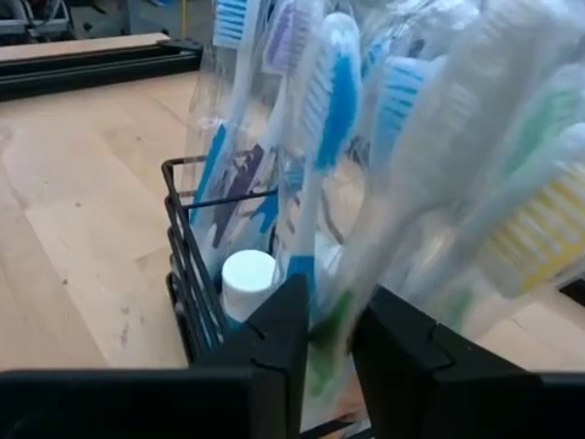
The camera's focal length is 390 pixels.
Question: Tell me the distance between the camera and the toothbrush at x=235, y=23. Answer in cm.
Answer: 16.7 centimeters

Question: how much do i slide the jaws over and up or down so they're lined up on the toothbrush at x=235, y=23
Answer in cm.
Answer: Left by 3.3 centimeters and up by 7.6 centimeters

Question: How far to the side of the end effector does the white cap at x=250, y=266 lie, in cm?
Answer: Left by 2.5 centimeters

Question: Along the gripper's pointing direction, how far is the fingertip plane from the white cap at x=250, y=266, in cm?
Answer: 4.2 centimeters

